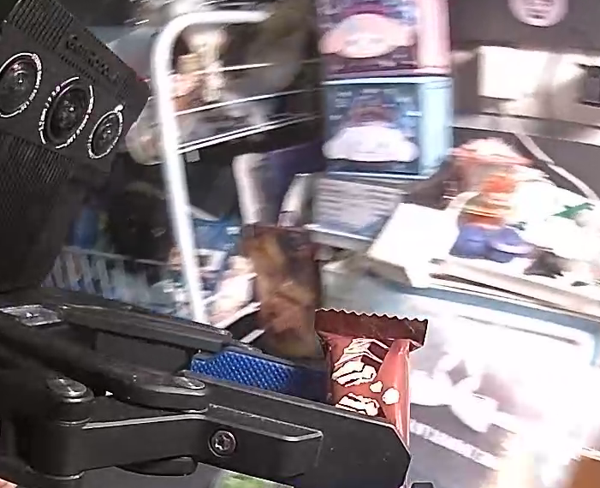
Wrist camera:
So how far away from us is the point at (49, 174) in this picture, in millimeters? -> Roughly 134 millimeters.
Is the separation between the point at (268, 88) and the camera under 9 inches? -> No.
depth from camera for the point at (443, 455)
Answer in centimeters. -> Roughly 36.3 centimeters.
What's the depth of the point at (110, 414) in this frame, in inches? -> Roughly 3.0 inches.
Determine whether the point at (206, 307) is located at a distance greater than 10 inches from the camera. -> Yes.
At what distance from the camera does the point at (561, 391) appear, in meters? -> Roughly 0.332 meters.
